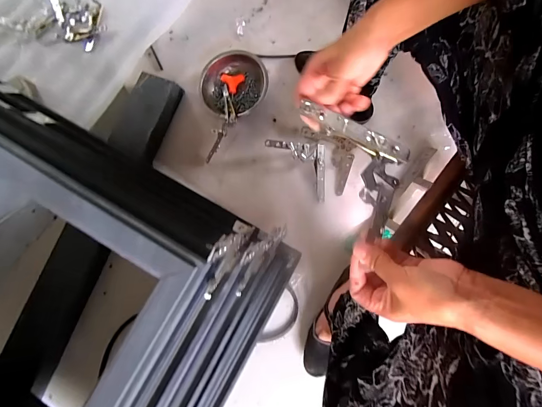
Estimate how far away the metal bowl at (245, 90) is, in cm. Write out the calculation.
Endpoints: (199, 85), (268, 85)
Physical span: about 18.1 cm
Span in pixels = 268 - 199 = 69 px
Focal length: about 310 px
Depth = focal length * physical span / span in pixels = 310 * 18.1 / 69 = 81.3 cm
